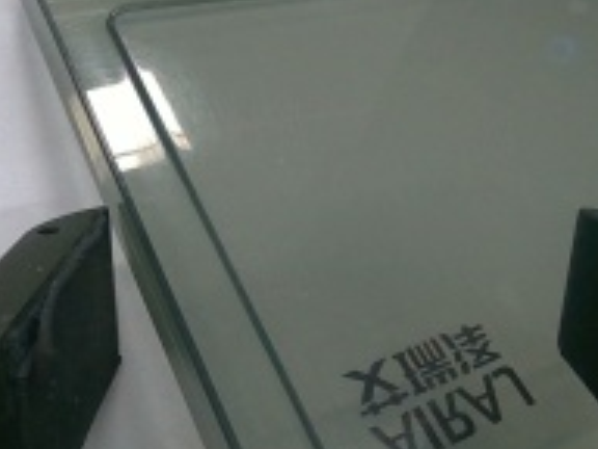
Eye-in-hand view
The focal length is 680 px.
### Camera-to-lid near [418, 260] range? In metres, please. Leave out the unit.
0.114

### Say the depth of the spot at pixel [540, 366]. In metres, please. Leave out the unit.
0.108

### Which is farther out, the spot at pixel [228, 366] or the spot at pixel [562, 17]?
spot at pixel [562, 17]

### How much farther from the viewer is the spot at pixel [222, 10] than the spot at pixel [82, 279]? In metres, please. Leave out the unit.
0.059

